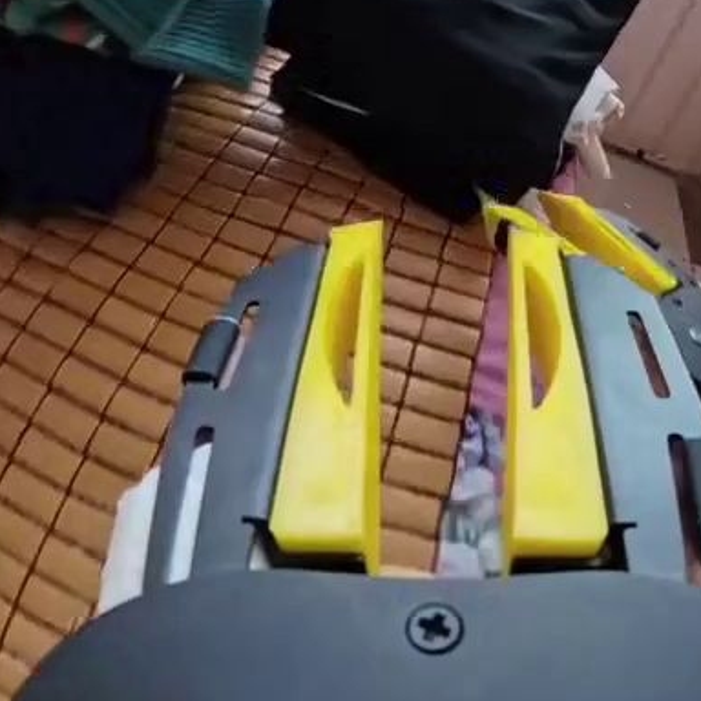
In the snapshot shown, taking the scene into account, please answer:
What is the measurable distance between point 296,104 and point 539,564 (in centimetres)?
51.1

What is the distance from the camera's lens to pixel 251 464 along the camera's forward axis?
0.08m

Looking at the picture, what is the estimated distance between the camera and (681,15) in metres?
1.07

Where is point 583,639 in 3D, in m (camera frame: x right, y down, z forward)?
(0.023, 0.033, 0.049)

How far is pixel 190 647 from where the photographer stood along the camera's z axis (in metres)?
0.06

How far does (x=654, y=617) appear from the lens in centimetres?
4.9

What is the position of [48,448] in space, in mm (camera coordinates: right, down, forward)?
(-227, 82, 361)

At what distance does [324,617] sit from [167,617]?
0.02m

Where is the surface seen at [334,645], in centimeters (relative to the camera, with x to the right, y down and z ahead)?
(-0.3, 3.3, 5.4)

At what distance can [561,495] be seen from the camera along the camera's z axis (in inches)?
2.68

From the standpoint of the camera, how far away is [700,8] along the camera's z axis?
1.02m

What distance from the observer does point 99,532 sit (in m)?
0.34

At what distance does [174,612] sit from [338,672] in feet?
0.07

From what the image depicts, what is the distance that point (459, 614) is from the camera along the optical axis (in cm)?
5.5

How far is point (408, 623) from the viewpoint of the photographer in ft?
0.18
